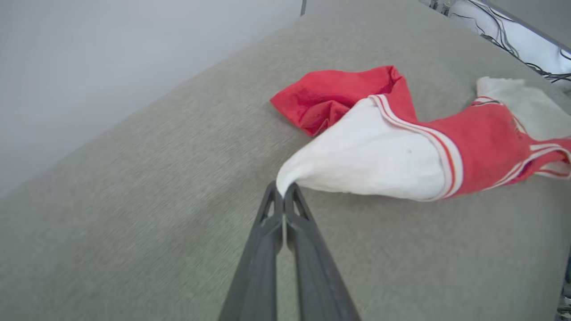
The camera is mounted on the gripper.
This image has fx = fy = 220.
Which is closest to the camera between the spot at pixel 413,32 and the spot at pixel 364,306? the spot at pixel 364,306
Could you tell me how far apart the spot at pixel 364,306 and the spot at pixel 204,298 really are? 0.13 meters
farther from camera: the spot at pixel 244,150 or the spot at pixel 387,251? the spot at pixel 244,150
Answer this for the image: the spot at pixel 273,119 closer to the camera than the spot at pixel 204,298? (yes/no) no
